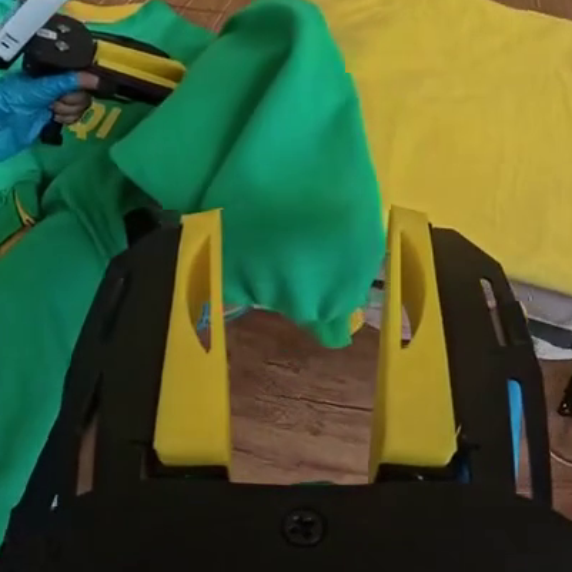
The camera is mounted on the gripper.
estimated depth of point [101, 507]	52mm.
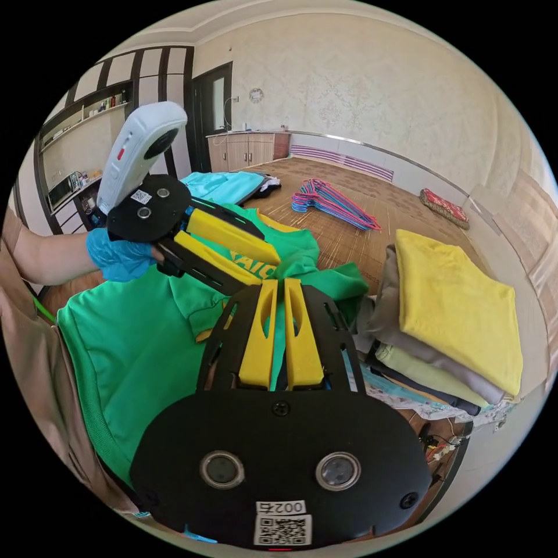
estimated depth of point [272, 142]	1530mm.
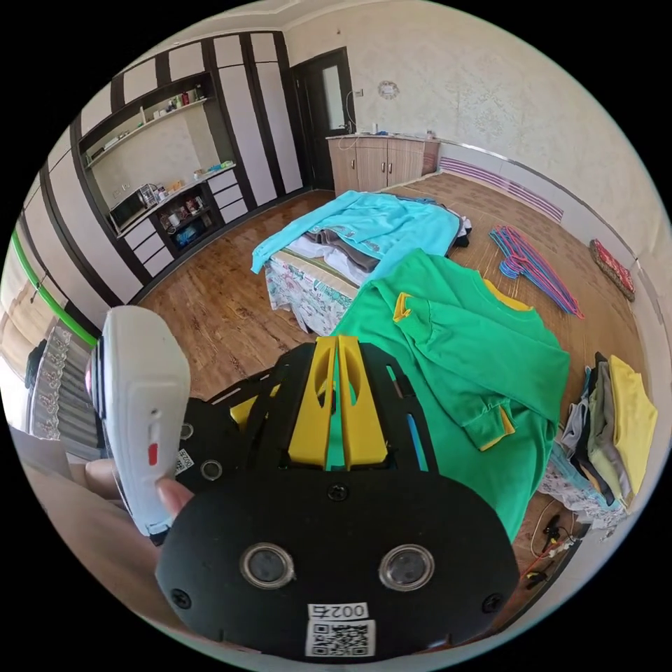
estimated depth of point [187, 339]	1322mm.
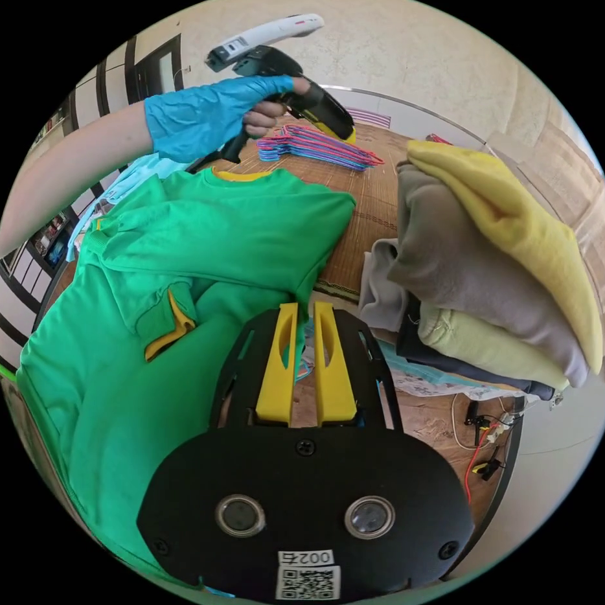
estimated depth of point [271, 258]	218mm.
